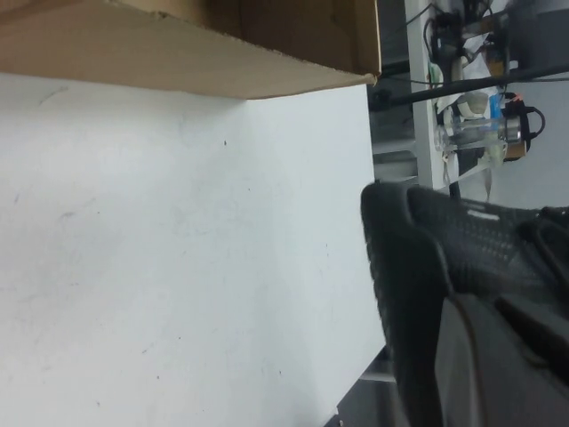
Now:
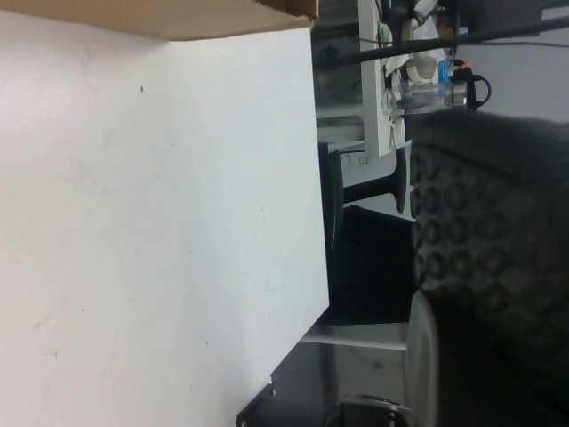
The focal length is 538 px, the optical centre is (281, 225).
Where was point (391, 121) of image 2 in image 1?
[444, 156]
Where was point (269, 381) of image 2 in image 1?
[336, 412]
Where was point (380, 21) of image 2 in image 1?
[430, 62]
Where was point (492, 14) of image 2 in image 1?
[542, 48]
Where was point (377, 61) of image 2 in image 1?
[428, 100]
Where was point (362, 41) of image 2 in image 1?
[413, 83]
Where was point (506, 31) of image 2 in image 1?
[557, 68]
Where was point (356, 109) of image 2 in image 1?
[408, 145]
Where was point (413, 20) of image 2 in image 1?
[463, 58]
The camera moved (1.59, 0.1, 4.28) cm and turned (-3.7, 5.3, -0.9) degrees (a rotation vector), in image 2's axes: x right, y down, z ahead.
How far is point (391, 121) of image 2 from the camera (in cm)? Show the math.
Match in image 1: (444, 156)
Lens distortion: small
Without the rotation = (444, 156) rotated by (3.7, -5.3, 0.9) degrees = (394, 125)
Parallax in y = 125 − 121 = 4 px, too small to triangulate
Depth ≈ 140.4 cm
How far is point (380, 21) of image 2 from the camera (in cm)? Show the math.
Match in image 1: (430, 62)
Lens distortion: small
Without the rotation = (430, 62) rotated by (3.7, -5.3, 0.9) degrees = (383, 29)
Parallax in y = 29 − 21 = 8 px, too small to triangulate
Depth ≈ 127.7 cm
